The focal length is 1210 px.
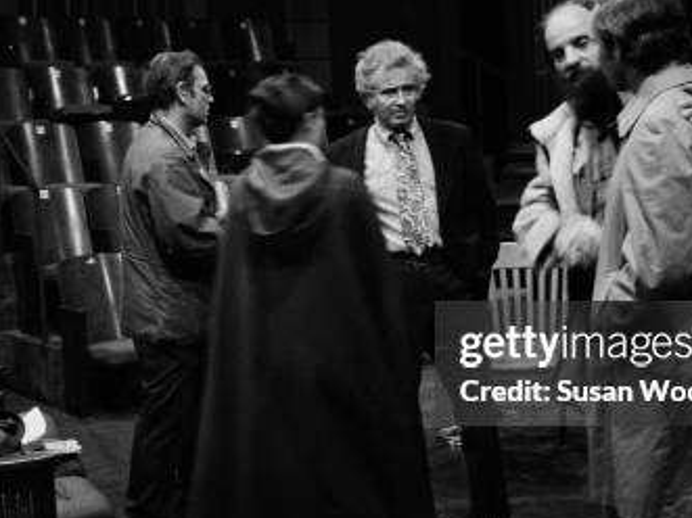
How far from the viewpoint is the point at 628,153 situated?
6.38ft

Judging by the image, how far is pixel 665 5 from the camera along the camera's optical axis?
77.5 inches

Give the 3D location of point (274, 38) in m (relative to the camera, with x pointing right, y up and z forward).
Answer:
(-0.56, 1.73, 9.46)

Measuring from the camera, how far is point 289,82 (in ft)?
7.10

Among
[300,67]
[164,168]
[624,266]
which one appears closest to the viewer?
[624,266]

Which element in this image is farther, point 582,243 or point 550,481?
point 550,481

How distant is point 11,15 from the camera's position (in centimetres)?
906

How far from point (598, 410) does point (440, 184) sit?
1.13 m

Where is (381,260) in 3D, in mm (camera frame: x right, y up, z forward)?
(62, -2, 2136)

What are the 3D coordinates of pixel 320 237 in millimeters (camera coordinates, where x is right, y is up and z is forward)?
(-43, 38, 2083)

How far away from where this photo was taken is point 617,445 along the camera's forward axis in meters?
2.03

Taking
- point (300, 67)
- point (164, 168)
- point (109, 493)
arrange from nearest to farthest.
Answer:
point (164, 168) → point (109, 493) → point (300, 67)

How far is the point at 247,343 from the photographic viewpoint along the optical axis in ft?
6.83

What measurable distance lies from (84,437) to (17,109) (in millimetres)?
3019

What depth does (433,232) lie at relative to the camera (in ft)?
10.2

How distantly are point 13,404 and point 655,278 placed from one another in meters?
3.56

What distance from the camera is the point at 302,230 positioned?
81.6 inches

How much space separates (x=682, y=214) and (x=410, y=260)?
1261 mm

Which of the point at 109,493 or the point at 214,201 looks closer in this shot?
the point at 214,201

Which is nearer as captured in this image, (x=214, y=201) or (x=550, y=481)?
(x=214, y=201)

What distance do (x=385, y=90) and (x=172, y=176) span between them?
0.57m

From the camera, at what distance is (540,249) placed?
2.28 m

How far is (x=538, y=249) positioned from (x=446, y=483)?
1665mm
